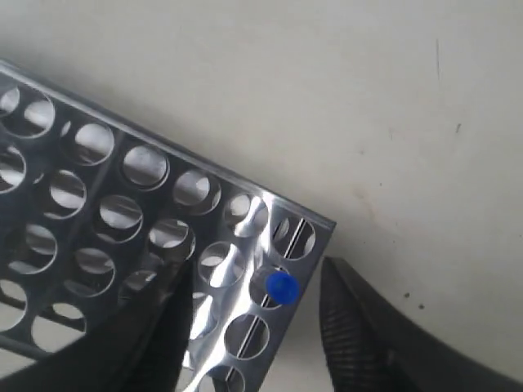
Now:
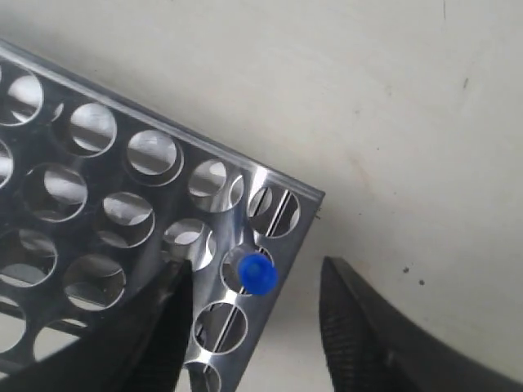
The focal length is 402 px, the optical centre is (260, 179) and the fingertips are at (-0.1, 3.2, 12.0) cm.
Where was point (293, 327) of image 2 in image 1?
[304, 347]
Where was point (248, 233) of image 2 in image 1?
[269, 255]
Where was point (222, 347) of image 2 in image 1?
[246, 353]
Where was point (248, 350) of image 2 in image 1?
[269, 356]
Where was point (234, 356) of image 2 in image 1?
[256, 362]
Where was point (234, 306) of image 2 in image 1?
[255, 317]
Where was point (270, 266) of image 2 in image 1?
[292, 281]
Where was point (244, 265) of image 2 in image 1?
[271, 281]
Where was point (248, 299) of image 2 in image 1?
[270, 311]
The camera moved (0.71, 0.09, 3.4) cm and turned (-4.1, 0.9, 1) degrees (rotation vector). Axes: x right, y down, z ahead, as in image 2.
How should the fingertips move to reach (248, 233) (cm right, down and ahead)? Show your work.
Same point in image 1: (269, 255)
Lens distortion: small
Without the rotation = (269, 255) rotated by (4.1, -0.9, -1) degrees = (264, 225)
Shift in x = 264 − 248 = 16 px
Pixels from centre = 264 − 260 = 4 px
Depth = (focal length × move right − pixels from centre × move ahead) ÷ shift = (402 × 0.71 − 4 × 3.4) ÷ 16 = (285.42 − 13.6) ÷ 16 = 271.82 ÷ 16 = 17.0 cm
Right of the camera = (x − centre x) × depth ÷ focal length = (248 − 260) × 17.0 ÷ 402 = -0.5 cm
Down from the camera = (y − centre y) × depth ÷ focal length = (233 − 179) × 17.0 ÷ 402 = 2.3 cm
Offset = (right, down, depth) − fingertips = (-0.5, 2.3, 17.0) − (-0.1, 3.2, 12.0) = (-0.4, -0.9, 5.0) cm
Between the fingers? no
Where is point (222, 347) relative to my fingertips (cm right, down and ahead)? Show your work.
Same point in image 1: (246, 353)
Lens distortion: small
Without the rotation = (246, 353) rotated by (4.1, -0.9, -1) degrees = (243, 320)
Shift in y = 320 − 347 = -27 px
Pixels from centre = 320 − 179 = 141 px
Depth = (focal length × move down − pixels from centre × move ahead) ÷ shift = (402 × 0.09 − 141 × 3.4) ÷ (-27) = (36.18 − 479.4) ÷ (-27) = -443.22 ÷ (-27) = 16.4 cm
Right of the camera = (x − centre x) × depth ÷ focal length = (222 − 260) × 16.4 ÷ 402 = -1.6 cm
Down from the camera = (y − centre y) × depth ÷ focal length = (347 − 179) × 16.4 ÷ 402 = 6.9 cm
Offset = (right, down, depth) − fingertips = (-1.6, 6.9, 16.4) − (-0.1, 3.2, 12.0) = (-1.5, 3.7, 4.4) cm
Between the fingers? no
